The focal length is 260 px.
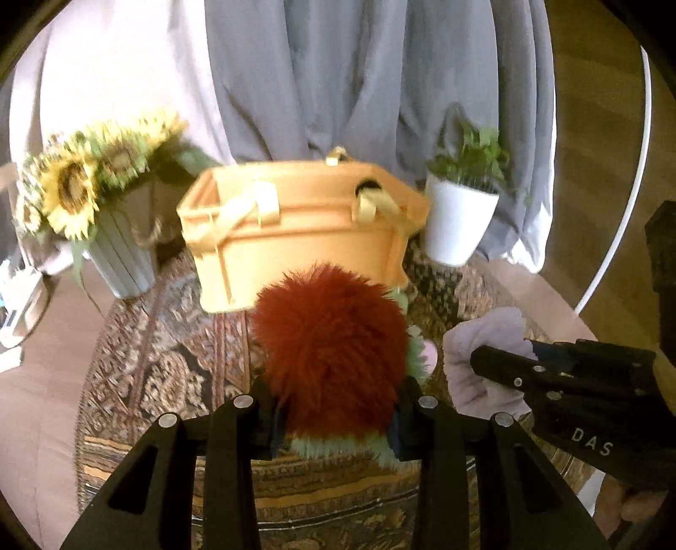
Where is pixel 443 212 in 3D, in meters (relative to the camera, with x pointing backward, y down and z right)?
(-0.395, -0.125, 0.183)

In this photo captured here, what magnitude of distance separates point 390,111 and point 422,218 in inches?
8.86

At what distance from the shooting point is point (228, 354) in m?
0.266

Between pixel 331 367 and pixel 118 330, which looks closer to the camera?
pixel 331 367

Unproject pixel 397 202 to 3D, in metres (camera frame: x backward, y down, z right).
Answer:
(-0.274, -0.095, 0.071)

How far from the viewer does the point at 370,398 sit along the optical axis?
0.080 metres

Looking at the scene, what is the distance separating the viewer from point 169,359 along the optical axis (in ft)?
0.813

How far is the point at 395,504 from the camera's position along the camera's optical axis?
0.157 meters

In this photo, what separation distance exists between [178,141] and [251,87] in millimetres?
144

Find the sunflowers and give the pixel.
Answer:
[80, 186]

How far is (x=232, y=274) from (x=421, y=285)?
278mm

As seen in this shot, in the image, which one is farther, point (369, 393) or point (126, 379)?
point (126, 379)

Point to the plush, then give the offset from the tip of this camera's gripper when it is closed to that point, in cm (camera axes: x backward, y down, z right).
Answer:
(328,347), offset (4.9, -1.5, -0.2)

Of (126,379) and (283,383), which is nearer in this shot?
(283,383)

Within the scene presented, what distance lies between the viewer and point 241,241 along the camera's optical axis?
0.265m

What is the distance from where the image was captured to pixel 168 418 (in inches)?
2.46

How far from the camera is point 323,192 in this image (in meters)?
0.420

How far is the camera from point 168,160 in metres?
0.301

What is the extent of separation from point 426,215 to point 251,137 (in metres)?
0.357
